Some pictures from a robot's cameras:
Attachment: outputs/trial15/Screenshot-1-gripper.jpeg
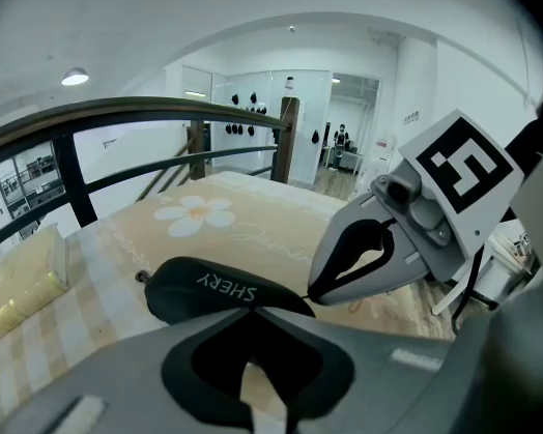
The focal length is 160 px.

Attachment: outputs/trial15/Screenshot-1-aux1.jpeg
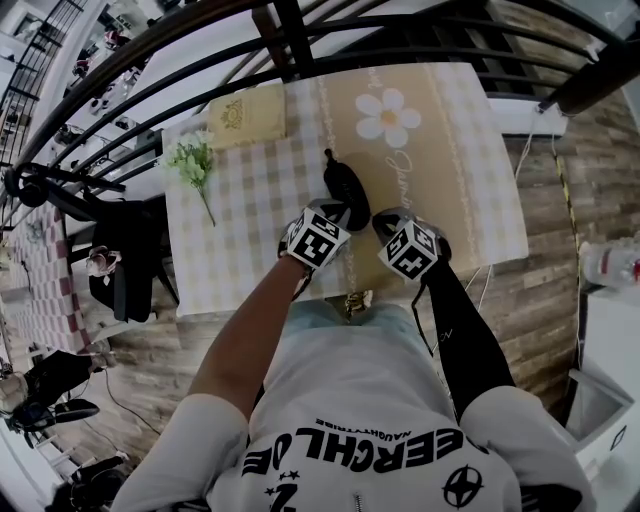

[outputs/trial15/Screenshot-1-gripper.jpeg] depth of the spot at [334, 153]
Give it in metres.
Approximately 4.48 m

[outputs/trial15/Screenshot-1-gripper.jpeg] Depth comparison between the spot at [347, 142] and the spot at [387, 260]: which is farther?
The spot at [347, 142]

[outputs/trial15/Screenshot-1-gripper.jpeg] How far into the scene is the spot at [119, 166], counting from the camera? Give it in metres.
Approximately 1.25 m

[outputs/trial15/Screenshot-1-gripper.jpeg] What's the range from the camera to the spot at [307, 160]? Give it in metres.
Approximately 3.30 m

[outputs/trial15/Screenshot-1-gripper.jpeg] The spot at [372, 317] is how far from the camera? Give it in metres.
Approximately 0.15 m

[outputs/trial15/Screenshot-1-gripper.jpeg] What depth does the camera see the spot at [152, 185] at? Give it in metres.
Approximately 1.62 m

